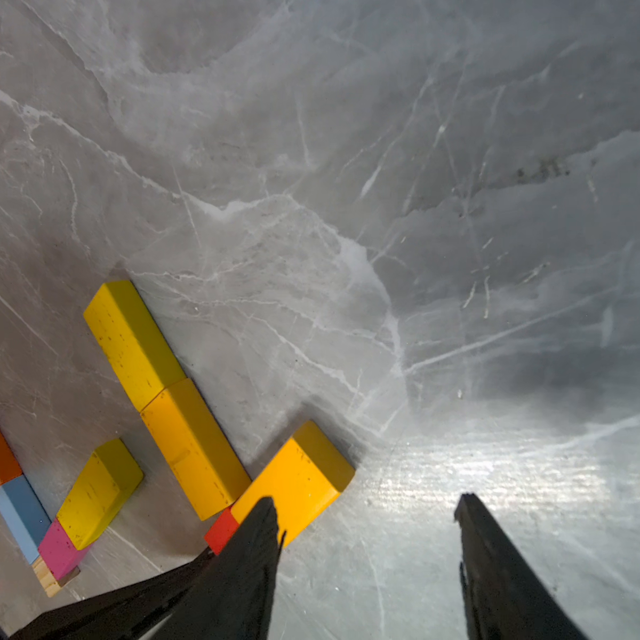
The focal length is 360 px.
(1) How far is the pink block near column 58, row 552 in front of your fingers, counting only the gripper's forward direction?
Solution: Roughly 0.098 metres.
